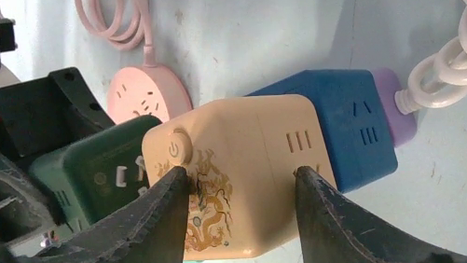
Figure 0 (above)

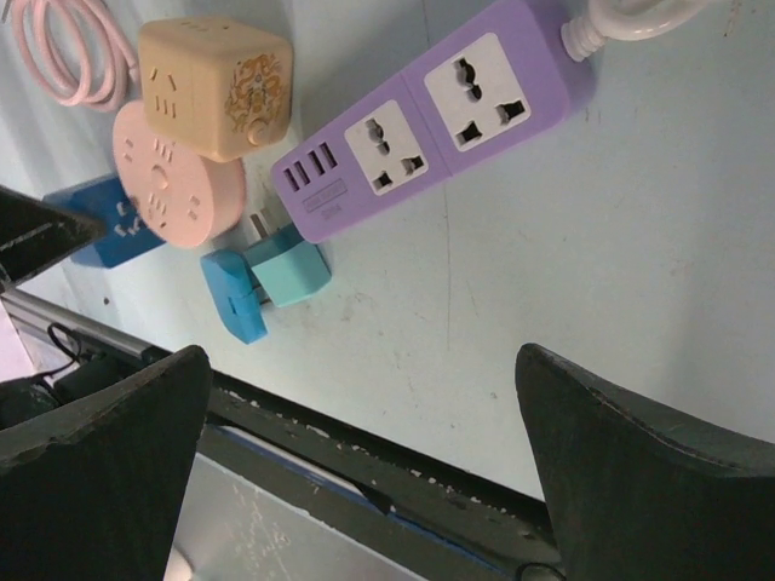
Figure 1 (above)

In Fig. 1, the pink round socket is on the left.
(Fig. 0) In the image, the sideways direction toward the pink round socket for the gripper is left.
